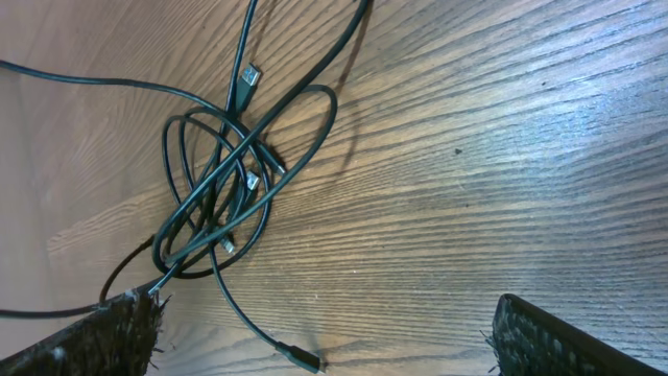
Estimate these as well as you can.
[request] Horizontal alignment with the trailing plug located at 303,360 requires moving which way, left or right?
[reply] left
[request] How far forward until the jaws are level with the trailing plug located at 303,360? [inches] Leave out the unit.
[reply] 4.1
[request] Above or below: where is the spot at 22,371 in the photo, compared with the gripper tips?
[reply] below
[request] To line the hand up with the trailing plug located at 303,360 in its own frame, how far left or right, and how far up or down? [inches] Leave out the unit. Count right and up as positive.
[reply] -0.8, -6.0
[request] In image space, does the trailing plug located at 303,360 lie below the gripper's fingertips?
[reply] yes
